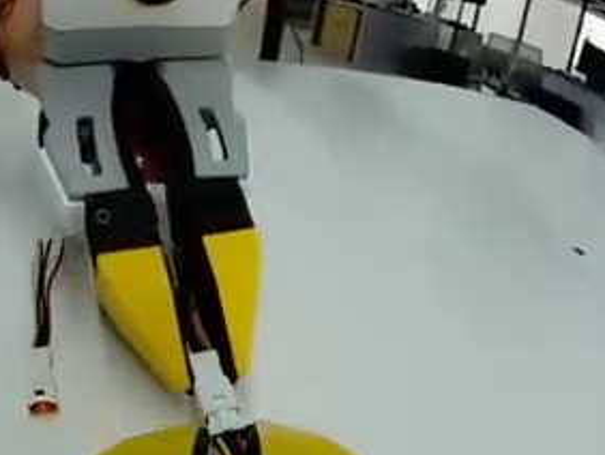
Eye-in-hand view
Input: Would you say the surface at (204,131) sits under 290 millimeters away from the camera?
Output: Yes
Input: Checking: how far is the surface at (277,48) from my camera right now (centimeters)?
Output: 79.2 centimeters
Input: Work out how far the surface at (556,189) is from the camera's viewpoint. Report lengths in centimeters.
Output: 44.9 centimeters
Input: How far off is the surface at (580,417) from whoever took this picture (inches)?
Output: 6.9 inches
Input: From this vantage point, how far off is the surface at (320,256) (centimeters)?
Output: 24.0 centimeters
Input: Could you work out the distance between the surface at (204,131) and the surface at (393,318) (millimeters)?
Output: 120 millimeters
